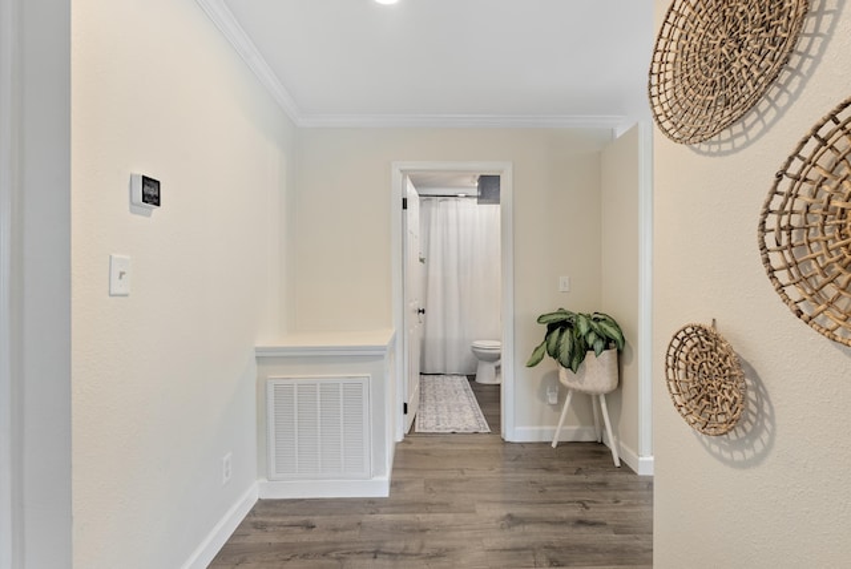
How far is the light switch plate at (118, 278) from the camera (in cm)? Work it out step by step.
Edge pixels: (120, 254), (119, 296)
True size ≈ 12.4 cm
Size in the image = √((120 − 119)² + (296 − 254)²) = 42 px
Focal length ≈ 420 px
Distance = focal length × true size ÷ size in the image = 420 × 12.4 ÷ 42 = 124.0 cm
